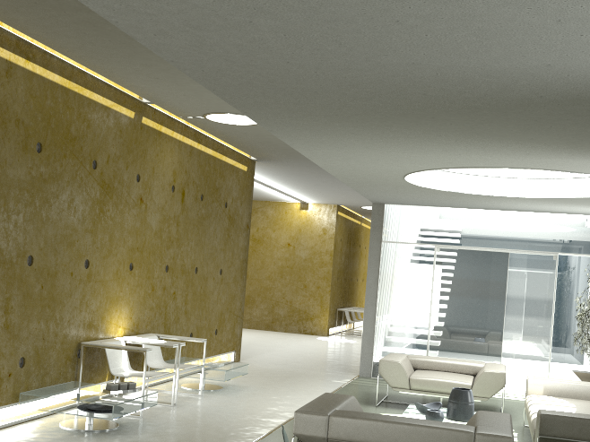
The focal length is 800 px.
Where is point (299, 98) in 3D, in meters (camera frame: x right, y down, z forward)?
(0.03, -0.82, 5.41)

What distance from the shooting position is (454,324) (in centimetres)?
1188

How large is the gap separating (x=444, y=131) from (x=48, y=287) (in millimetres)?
3827

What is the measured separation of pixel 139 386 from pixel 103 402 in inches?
106

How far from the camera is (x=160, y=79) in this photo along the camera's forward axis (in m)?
7.83

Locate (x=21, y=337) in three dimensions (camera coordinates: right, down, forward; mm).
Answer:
(-2396, 1020, 6904)

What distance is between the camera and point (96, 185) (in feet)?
26.5

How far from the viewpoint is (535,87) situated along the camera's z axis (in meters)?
4.65

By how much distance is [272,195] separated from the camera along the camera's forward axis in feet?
62.2

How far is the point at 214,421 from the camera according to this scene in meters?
7.73

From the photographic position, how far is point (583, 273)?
56.8 feet

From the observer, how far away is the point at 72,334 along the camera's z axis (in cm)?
775

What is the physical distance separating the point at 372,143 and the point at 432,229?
5.38 meters

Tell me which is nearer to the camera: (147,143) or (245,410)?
(245,410)

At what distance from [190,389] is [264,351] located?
205 inches

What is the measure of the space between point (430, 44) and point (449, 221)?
831cm

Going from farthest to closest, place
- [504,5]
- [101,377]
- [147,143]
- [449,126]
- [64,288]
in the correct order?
1. [147,143]
2. [101,377]
3. [64,288]
4. [449,126]
5. [504,5]

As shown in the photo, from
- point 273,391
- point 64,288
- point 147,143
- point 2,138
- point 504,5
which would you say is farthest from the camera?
point 273,391

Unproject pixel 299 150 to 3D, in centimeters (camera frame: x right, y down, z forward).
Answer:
(4, -68, 768)

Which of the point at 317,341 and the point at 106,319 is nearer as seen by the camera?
the point at 106,319

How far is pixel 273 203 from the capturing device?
20.2 metres

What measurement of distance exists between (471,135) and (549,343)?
6252 mm

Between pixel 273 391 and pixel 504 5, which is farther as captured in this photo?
pixel 273 391
